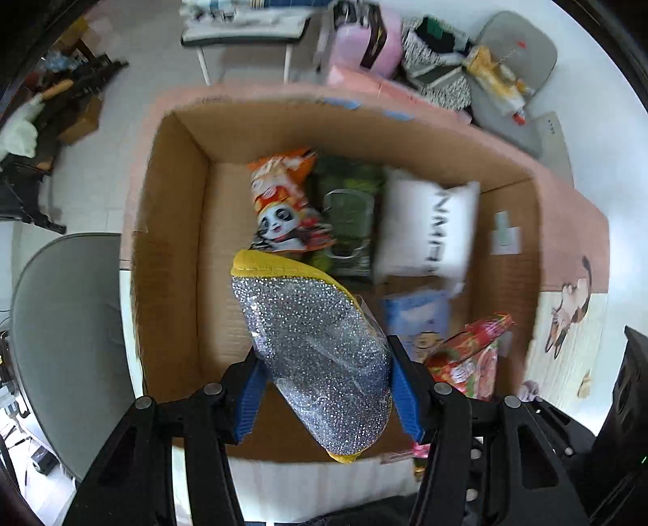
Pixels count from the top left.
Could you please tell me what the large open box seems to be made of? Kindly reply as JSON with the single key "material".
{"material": "cardboard"}
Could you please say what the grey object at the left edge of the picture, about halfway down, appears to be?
It appears to be the rounded grey seat of a chair or stool.
Now find how far the point at (358, 379) is from the panda snack bag at (284, 211).
14.3 centimetres
what is distance of the pale blue packet at (417, 320) to the camera
23.3 centimetres
Which sits further from the lens, the open cardboard box at (174, 227) or the spot at (429, 227)?
The spot at (429, 227)
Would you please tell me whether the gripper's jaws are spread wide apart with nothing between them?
No, they're holding something.
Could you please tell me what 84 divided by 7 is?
It's 12.
